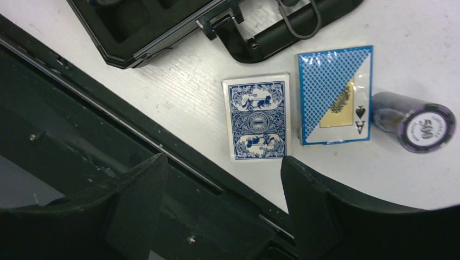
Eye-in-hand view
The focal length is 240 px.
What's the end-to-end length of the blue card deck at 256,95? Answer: 88 mm.
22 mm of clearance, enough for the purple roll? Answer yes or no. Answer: No.
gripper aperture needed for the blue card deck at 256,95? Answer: 63 mm.
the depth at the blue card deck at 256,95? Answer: 232 mm.
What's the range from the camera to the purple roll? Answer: 174 mm.
